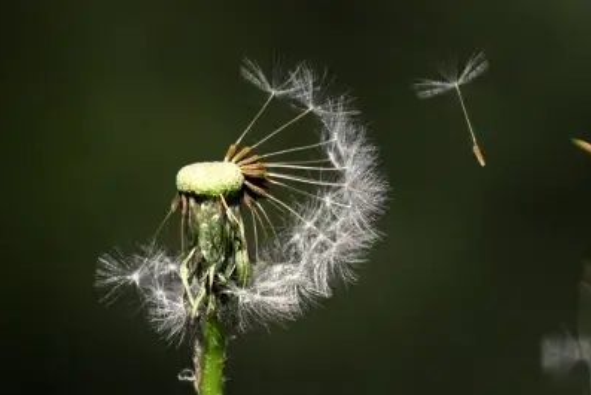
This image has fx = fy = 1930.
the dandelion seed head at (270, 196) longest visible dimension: 39 millimeters
